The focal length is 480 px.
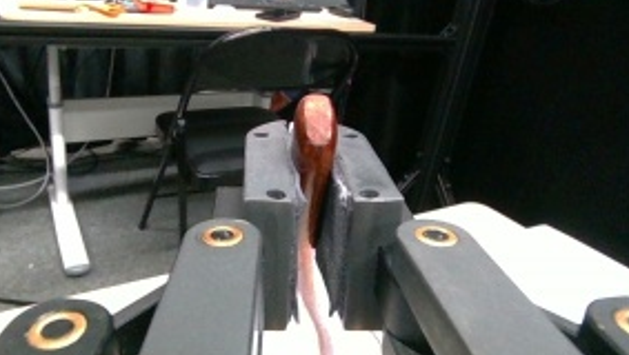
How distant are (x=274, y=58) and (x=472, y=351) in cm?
107.9

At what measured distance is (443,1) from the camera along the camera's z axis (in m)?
1.41

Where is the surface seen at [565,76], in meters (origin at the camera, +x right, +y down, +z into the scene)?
(0.641, -0.262, 1.293)

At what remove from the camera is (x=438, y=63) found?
146.0 centimetres

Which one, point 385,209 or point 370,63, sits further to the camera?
point 370,63

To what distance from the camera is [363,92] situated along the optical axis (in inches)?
59.86

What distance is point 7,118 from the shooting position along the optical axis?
1.60m

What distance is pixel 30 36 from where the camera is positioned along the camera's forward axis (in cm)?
81.2

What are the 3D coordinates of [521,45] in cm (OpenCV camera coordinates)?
(57.0, -36.9, 138.3)

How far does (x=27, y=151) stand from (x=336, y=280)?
1.93m

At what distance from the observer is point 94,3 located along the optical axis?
1062 mm

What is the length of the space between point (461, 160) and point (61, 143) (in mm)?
1259

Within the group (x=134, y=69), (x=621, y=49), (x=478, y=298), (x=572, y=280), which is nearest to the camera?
(x=478, y=298)

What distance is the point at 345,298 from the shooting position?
0.297 feet

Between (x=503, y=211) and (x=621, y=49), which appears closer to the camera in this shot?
(x=621, y=49)

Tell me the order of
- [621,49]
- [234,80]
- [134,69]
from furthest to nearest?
[134,69] → [621,49] → [234,80]

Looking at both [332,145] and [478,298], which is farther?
[332,145]

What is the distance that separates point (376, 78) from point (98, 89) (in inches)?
38.95

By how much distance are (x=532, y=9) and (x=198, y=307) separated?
1.50 m

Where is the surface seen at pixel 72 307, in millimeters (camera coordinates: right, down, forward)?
(-32, 17, 60)

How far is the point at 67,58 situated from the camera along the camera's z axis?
1569 mm

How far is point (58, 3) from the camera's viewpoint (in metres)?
0.99

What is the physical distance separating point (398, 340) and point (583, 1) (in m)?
1.40
